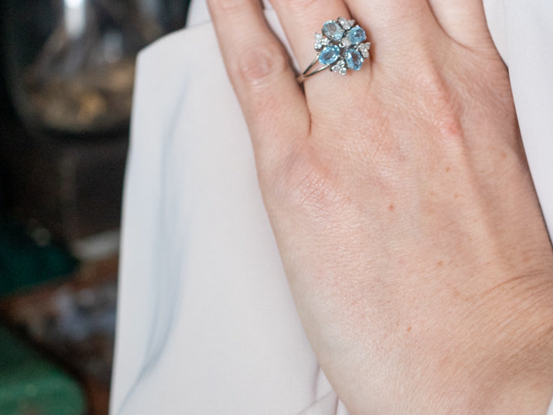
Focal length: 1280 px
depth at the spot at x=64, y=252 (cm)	60.4
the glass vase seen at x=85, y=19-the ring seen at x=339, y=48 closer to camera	ring
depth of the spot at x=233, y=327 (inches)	14.3
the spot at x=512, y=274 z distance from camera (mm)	339
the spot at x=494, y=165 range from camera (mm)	353
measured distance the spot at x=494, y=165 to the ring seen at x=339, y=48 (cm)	5.3
